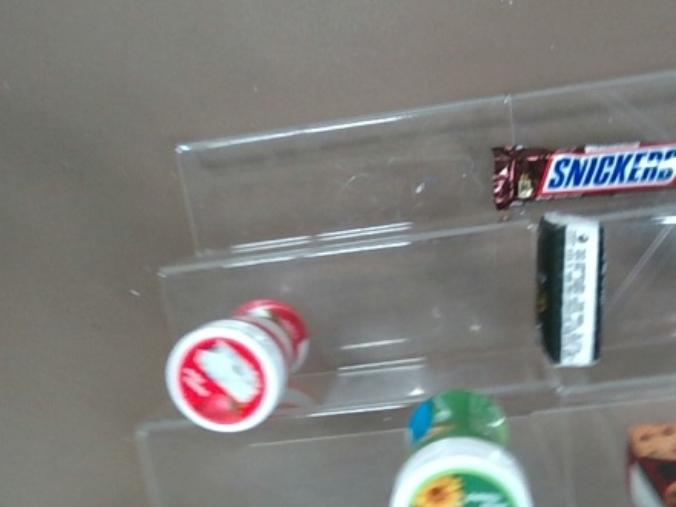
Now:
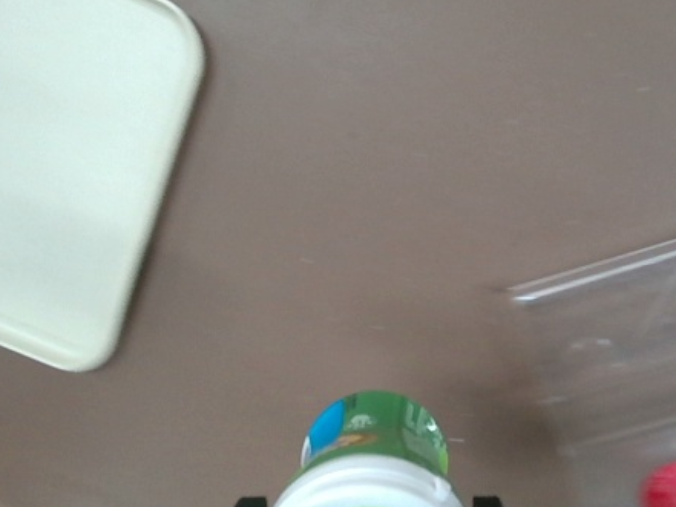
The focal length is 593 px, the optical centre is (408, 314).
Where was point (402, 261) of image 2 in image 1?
[98, 101]
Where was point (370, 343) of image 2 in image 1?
[63, 178]
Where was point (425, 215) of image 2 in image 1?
[122, 59]
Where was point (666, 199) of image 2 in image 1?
[344, 80]
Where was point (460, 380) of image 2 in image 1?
[143, 230]
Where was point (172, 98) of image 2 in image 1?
out of view
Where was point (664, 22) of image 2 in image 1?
out of view
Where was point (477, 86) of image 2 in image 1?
out of view
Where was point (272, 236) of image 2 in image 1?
out of view
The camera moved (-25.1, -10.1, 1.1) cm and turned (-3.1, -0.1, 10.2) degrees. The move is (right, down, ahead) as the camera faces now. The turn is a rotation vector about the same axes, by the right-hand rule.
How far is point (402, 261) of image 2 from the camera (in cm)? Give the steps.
Match in image 1: (98, 101)
Lens distortion: small
Without the rotation = (98, 101) rotated by (3.1, 0.1, -10.2) degrees = (57, 124)
Parallax in x = 57 − 402 = -345 px
Pixels from centre = 57 − 408 = -351 px
Depth = (focal length × move right − pixels from centre × move ahead) ÷ parallax = (593 × (-25.1) − (-351) × 1.1) ÷ (-345) = (-14884.3 − (-386.1)) ÷ (-345) = -14498.2 ÷ (-345) = 42.0 cm
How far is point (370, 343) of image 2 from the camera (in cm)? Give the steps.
Match in image 1: (63, 178)
Lens distortion: small
Without the rotation = (63, 178) rotated by (3.1, 0.1, -10.2) degrees = (39, 208)
Parallax in x = 39 − 370 = -331 px
Pixels from centre = 39 − 408 = -369 px
Depth = (focal length × move right − pixels from centre × move ahead) ÷ parallax = (593 × (-25.1) − (-369) × 1.1) ÷ (-331) = (-14884.3 − (-405.9)) ÷ (-331) = -14478.4 ÷ (-331) = 43.7 cm
